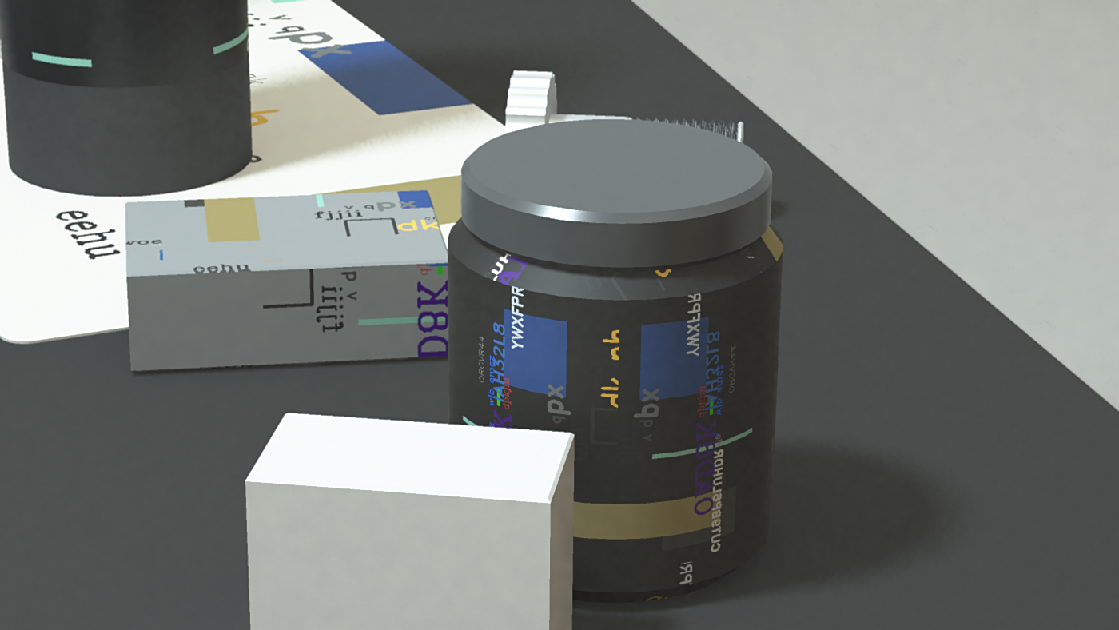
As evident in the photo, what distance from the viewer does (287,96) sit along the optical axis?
108.6cm

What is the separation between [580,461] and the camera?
0.673 m

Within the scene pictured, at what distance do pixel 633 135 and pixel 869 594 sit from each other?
0.131m

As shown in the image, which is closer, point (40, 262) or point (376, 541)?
point (376, 541)

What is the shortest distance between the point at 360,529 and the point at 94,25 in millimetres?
368

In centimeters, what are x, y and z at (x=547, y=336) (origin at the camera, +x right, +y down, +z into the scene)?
(-0.3, 0.5, 66.4)

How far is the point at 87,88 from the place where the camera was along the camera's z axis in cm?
95.9

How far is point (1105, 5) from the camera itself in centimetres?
449.2

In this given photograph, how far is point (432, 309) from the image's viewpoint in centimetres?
83.2

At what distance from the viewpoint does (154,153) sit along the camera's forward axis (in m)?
0.969

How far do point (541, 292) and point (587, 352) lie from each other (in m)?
0.018

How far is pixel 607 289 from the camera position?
2.160ft

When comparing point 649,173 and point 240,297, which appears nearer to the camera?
point 649,173

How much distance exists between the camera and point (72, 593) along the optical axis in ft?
2.281

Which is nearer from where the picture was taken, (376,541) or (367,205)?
(376,541)

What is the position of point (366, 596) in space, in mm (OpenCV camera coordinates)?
(-44, 65, 638)

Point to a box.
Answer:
(284, 281)

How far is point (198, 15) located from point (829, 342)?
10.18 inches
